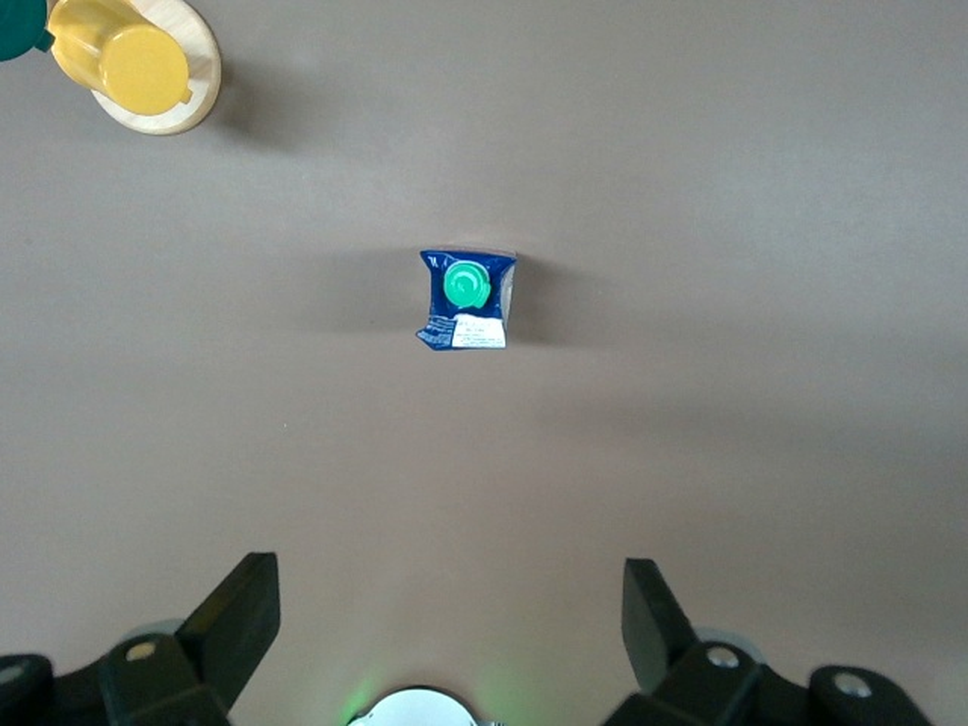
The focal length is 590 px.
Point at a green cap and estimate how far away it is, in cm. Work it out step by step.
Location: (465, 279)
Edges: (443, 284), (489, 284)
Span in pixels = 489 − 443 = 46 px
True span ≈ 3.2 cm
Depth = focal length × true span ÷ span in pixels = 590 × 3.2 ÷ 46 = 41.0 cm
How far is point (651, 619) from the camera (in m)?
0.12
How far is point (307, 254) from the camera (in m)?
0.61
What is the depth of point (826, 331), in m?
0.62
